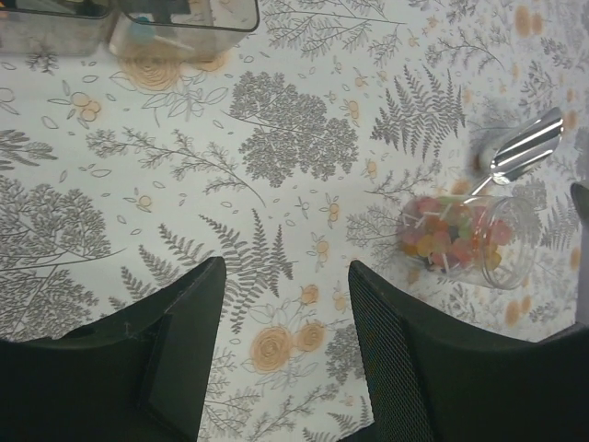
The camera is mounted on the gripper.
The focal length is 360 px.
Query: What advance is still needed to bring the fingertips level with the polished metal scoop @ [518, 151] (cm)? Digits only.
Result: 25.0
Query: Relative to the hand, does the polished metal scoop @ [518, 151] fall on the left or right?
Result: right
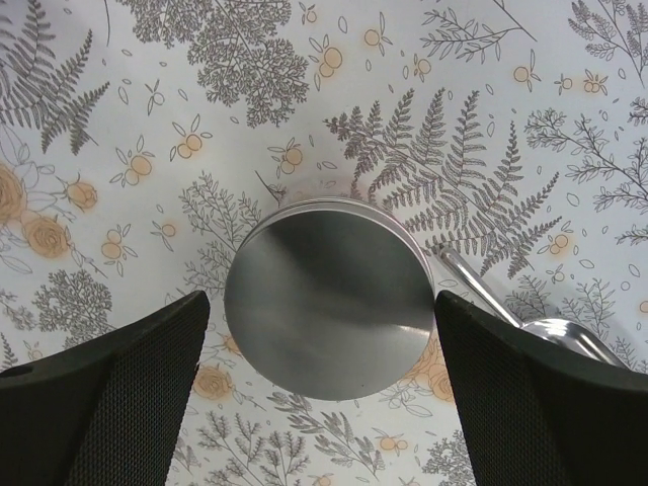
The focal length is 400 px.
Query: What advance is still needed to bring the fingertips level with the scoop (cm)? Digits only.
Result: 3.3
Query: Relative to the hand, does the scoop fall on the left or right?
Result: right
